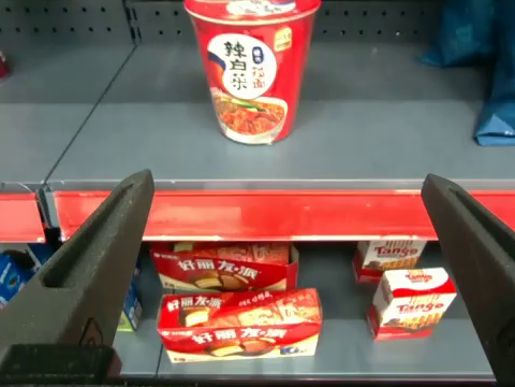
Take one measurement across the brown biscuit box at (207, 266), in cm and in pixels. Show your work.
Real span: about 24.9 cm
Edge pixels: (156, 266), (297, 266)
Span in pixels = 297 - 156 = 141 px
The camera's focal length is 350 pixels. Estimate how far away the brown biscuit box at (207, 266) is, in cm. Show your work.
Depth = focal length * real span / span in pixels = 350 * 24.9 / 141 = 61.8 cm
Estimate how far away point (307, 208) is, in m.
0.277
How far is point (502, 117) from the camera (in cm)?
31.0
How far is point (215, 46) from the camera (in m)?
0.252
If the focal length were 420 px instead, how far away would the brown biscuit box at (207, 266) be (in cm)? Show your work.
Depth = focal length * real span / span in pixels = 420 * 24.9 / 141 = 74.2 cm
